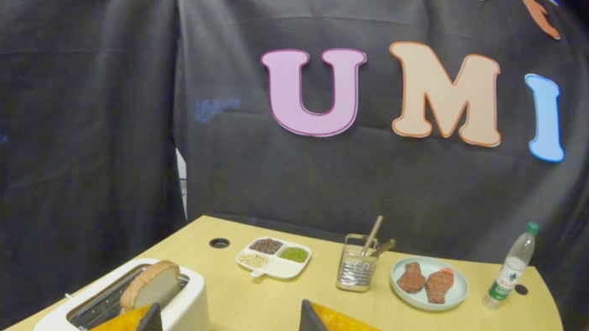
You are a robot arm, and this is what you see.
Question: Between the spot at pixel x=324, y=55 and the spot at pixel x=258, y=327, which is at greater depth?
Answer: spot at pixel x=324, y=55

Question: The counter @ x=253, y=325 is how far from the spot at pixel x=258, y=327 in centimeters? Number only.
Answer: 1.1

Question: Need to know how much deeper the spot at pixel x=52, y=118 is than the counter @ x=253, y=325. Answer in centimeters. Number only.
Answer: 12.2

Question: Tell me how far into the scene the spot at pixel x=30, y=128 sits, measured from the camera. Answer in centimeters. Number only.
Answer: 48.2

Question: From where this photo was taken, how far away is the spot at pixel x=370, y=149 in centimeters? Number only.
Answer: 88.1

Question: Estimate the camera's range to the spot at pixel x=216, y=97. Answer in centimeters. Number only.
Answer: 99.4

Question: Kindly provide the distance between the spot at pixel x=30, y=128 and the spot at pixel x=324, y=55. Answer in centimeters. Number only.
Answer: 93.4

